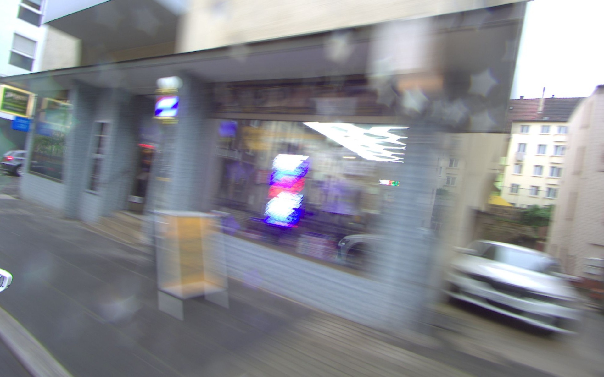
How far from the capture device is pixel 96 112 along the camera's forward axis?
25.7 feet

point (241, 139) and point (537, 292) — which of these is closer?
point (537, 292)

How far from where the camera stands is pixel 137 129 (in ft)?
25.3

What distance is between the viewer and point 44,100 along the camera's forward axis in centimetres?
962

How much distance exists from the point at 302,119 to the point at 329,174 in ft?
17.6

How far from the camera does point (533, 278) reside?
5608 millimetres

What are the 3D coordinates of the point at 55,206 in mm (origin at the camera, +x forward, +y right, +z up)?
(8595, -6860, -250)

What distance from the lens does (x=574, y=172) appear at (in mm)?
20642

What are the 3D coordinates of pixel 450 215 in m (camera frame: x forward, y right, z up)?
(5.64, 2.68, -0.33)

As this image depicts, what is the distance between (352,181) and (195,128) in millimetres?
2932

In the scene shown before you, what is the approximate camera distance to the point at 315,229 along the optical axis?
430 centimetres

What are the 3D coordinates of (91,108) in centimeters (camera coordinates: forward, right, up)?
(780, -534, 213)

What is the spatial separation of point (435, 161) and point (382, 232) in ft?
3.39

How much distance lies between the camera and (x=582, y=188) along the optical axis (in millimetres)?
18523

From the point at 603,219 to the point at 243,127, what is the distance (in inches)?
855

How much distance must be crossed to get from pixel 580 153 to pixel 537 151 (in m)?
33.1

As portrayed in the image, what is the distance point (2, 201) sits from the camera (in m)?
9.22

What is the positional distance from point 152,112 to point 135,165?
4.54 feet

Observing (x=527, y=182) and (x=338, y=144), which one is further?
(x=527, y=182)

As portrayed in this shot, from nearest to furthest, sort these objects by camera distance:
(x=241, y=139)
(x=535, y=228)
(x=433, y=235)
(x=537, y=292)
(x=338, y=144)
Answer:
(x=433, y=235), (x=537, y=292), (x=241, y=139), (x=338, y=144), (x=535, y=228)

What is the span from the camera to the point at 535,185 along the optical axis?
47136 mm

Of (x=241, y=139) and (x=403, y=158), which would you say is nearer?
(x=403, y=158)

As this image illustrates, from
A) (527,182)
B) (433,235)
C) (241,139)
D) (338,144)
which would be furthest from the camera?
(527,182)
